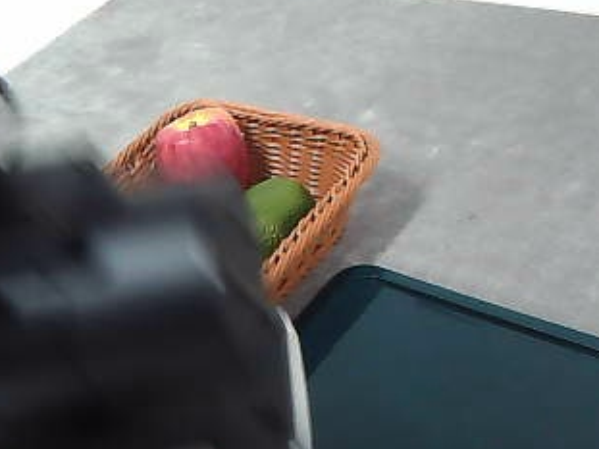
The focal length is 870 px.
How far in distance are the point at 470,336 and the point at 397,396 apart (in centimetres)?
6.4

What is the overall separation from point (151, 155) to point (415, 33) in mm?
311

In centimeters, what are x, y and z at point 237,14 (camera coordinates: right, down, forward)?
(-6.7, -22.3, 95.2)

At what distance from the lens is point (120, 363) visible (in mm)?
223

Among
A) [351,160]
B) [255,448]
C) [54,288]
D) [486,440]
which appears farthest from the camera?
[351,160]

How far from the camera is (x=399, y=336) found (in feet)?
1.813

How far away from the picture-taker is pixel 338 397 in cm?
52.2

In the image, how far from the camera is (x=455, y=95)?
0.758 meters

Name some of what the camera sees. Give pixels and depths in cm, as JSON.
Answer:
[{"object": "dark flat tray", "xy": [515, 426], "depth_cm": 48.6}]

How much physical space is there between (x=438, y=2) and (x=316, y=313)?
0.429 m

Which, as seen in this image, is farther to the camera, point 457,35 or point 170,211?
point 457,35

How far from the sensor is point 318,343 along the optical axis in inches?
22.03

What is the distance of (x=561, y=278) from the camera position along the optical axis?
573 millimetres

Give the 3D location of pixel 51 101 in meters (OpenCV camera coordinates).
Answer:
(-0.251, -0.125, 0.881)

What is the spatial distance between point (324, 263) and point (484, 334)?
13.2 centimetres

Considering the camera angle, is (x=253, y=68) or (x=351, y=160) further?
(x=253, y=68)

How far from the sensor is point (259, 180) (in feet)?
2.210

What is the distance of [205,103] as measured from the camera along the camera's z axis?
0.675 m
